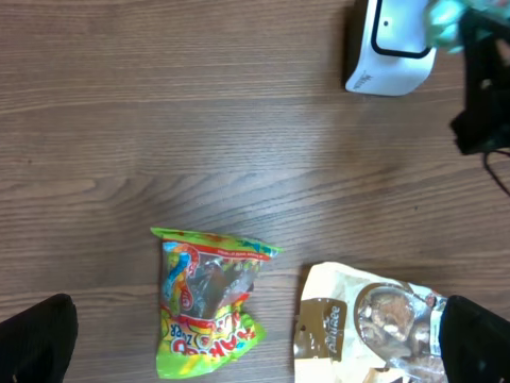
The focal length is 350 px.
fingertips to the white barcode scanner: 375 millimetres
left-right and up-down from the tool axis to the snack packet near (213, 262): left: 43 millimetres; down: 158 millimetres
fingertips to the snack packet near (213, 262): 281 millimetres
